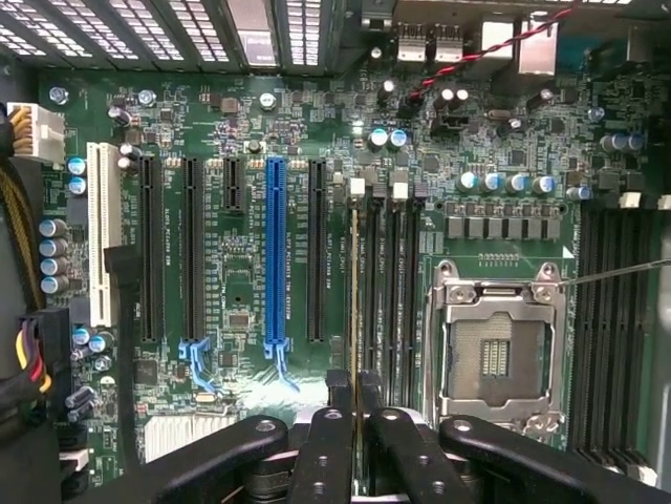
| pixel of the empty processor socket | (x=494, y=351) |
| the spot at pixel (x=669, y=285) distance to camera (cm) | 22 |
| motherboard pixel | (x=243, y=263) |
